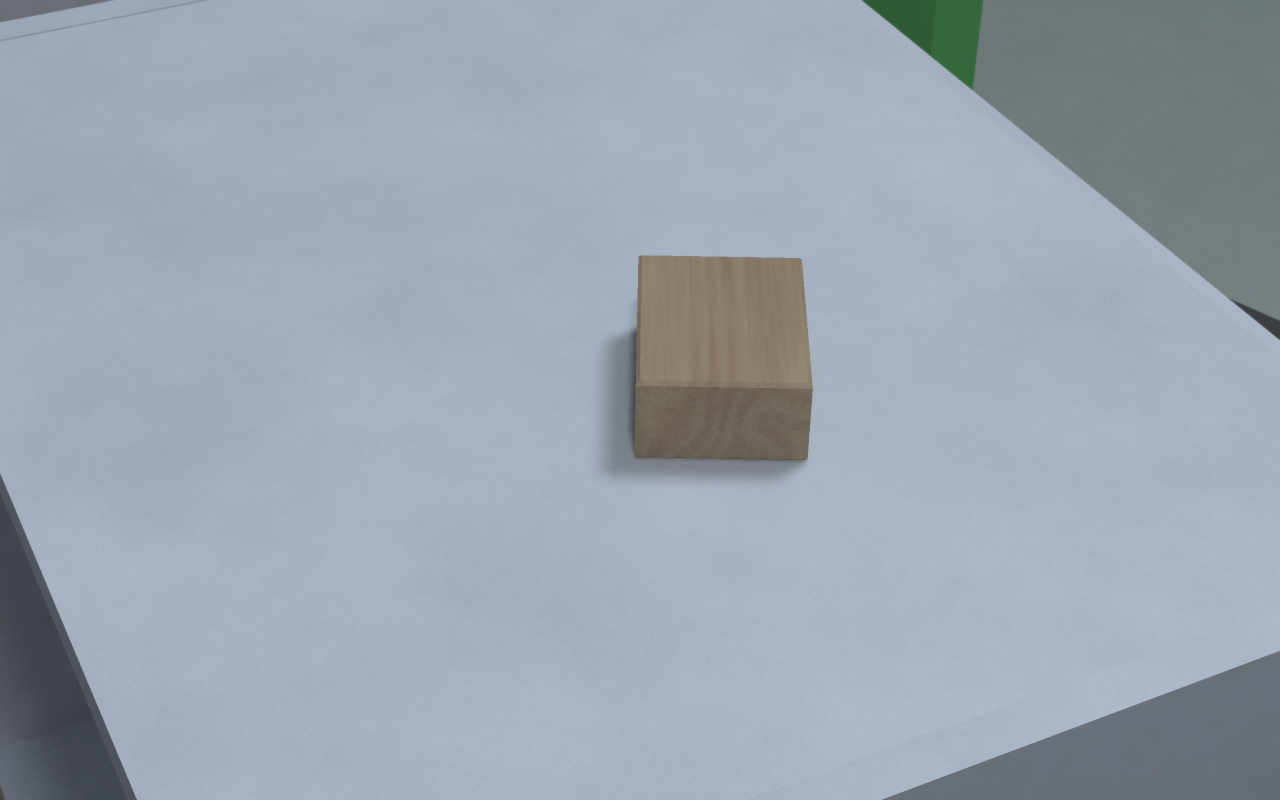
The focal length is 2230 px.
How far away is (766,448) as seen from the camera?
0.433 m

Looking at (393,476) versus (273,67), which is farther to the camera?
(273,67)

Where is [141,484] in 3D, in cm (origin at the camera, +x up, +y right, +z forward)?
(-1.6, -9.5, 42.7)

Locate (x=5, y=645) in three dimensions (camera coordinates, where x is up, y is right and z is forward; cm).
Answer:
(-7.4, -19.2, 67.6)

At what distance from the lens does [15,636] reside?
676 millimetres

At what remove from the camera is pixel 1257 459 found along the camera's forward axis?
1.437ft

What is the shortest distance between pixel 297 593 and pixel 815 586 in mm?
94

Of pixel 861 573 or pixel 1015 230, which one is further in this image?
pixel 1015 230

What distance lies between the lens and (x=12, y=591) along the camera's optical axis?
2.185ft

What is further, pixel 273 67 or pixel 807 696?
pixel 273 67

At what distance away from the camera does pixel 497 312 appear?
0.475m

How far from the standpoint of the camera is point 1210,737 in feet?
1.310

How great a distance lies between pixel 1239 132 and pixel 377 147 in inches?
83.77

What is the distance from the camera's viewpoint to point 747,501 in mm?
425

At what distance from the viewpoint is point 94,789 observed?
2.245 ft

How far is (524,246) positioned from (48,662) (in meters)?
0.273
